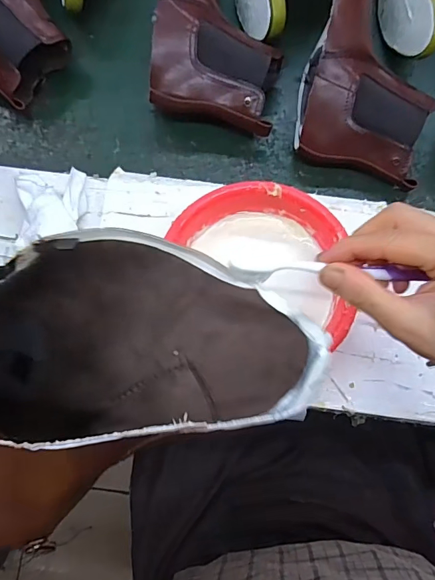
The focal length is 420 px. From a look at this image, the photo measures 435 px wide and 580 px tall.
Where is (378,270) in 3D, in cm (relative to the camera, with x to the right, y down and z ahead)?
(11.6, -1.3, 29.7)

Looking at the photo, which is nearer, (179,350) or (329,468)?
(179,350)

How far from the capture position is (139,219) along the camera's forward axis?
48.7 cm

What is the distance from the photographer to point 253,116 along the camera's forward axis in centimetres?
51.7

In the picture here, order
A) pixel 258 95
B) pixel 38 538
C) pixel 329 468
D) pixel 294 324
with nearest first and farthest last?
pixel 38 538
pixel 294 324
pixel 329 468
pixel 258 95

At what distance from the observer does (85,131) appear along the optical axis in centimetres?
56.4

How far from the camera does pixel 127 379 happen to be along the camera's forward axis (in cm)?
25.7

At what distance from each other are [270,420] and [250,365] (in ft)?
0.229

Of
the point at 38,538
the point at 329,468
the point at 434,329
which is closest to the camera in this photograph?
the point at 38,538

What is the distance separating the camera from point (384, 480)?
0.454 metres

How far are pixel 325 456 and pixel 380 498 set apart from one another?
0.237 ft

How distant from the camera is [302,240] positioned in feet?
1.477

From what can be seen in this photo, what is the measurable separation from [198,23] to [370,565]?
551 mm

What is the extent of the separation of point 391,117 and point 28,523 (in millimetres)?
520

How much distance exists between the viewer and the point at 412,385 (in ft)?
1.446

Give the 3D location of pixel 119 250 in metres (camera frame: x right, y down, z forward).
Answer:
(-0.059, -0.023, 0.255)

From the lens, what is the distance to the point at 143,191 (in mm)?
496

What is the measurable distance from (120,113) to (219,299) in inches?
15.18

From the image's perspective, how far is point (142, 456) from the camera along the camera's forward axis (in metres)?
0.504

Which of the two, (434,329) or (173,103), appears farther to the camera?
(173,103)

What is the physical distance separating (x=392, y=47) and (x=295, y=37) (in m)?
0.130

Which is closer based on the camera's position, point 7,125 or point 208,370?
point 208,370

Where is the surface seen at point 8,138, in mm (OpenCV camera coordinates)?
(-272, -195, 565)
